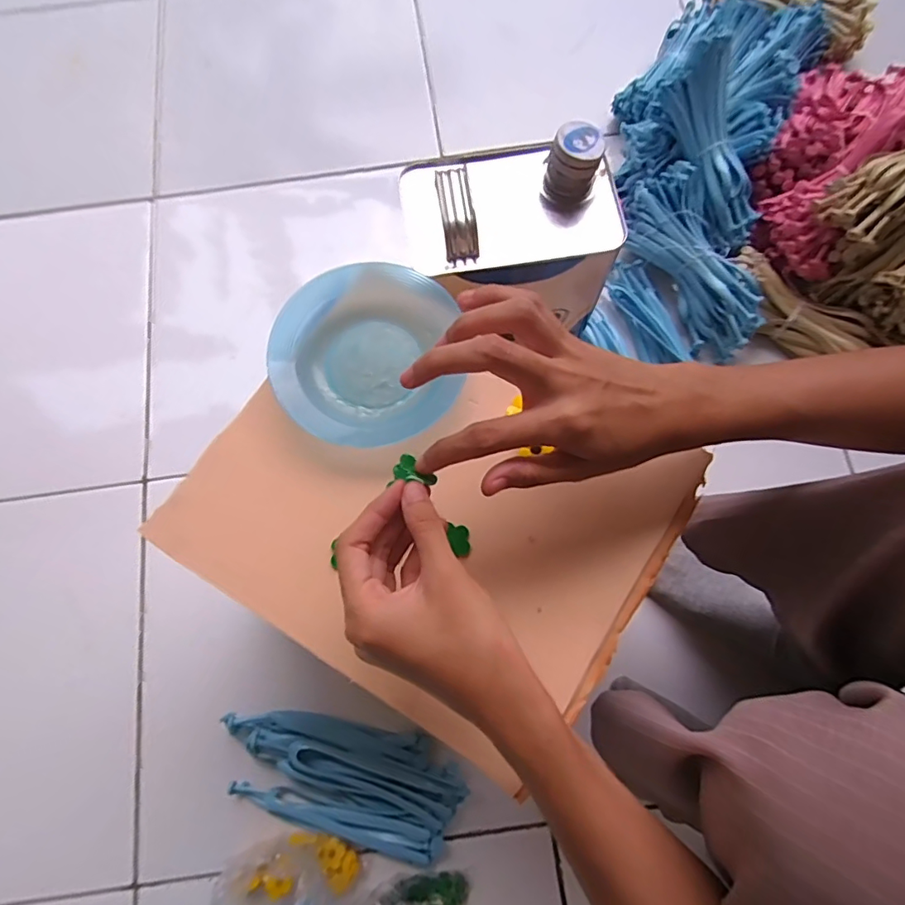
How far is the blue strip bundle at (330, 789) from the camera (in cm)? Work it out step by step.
Edges: (222, 720), (465, 799)
True span ≈ 24.4 cm
Span in pixels = √((465 − 222)² + (799 − 720)²) = 256 px
Focal length ≈ 520 px
Depth = focal length × true span ÷ span in pixels = 520 × 24.4 ÷ 256 = 49.6 cm
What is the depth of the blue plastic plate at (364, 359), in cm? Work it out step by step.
Edges: (268, 374), (466, 376)
True span ≈ 13.5 cm
Span in pixels = √((466 − 268)² + (376 − 374)²) = 198 px
Depth = focal length × true span ÷ span in pixels = 520 × 13.5 ÷ 198 = 35.5 cm
